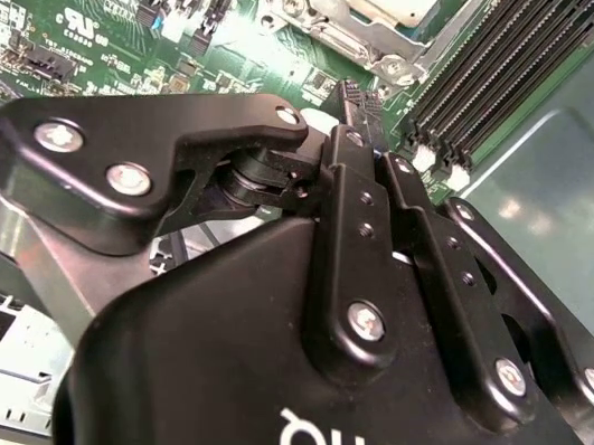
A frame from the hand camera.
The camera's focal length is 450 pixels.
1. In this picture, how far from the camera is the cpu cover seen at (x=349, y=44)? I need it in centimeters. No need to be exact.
17 cm.
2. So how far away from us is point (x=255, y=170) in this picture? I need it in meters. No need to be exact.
0.12 m.
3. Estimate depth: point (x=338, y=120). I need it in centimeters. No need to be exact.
16 cm.
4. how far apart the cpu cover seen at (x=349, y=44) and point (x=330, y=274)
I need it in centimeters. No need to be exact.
12 cm.
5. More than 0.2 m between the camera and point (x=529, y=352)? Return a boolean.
False
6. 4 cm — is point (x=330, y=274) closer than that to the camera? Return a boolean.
False
